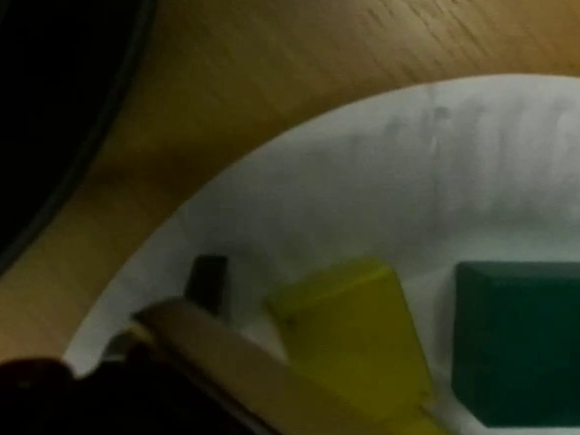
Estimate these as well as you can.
- Estimate the true distance between point (411, 277) and the ridge-rimmed white plate seen at (522, 146). Give it in centimeters. Tell me briefly.
- My estimate is 4.0 centimeters.
- Tell me the distance from the viewpoint to the ridge-rimmed white plate seen at (522, 146). Give it in centimeters. Tell me briefly.
- 16.7 centimeters.
- how far away is point (250, 198) from the camera in this shot
Give it in centimeters. Tell me briefly.
- It's about 16.1 centimeters away.
- What's the z-distance of point (412, 235) from the camera? Give it in centimeters. Tell me briefly.
- Point (412, 235) sits about 17.4 centimeters away.
